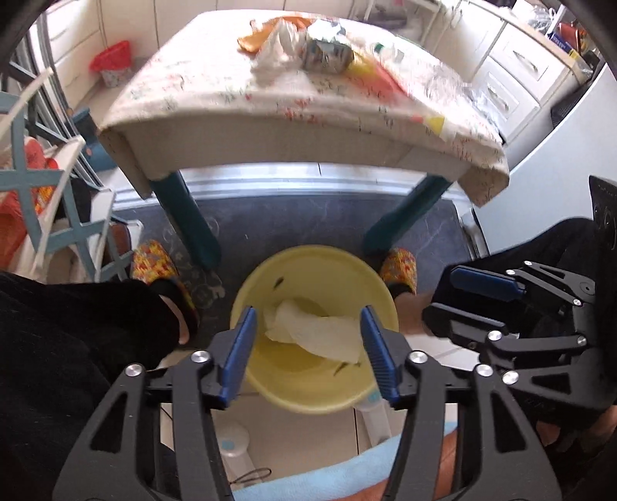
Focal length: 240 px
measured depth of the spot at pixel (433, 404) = 5.0 centimeters
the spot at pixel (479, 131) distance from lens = 22.9 centimeters
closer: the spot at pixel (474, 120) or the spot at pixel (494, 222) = The spot at pixel (474, 120)
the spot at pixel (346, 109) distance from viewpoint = 18.7 centimeters
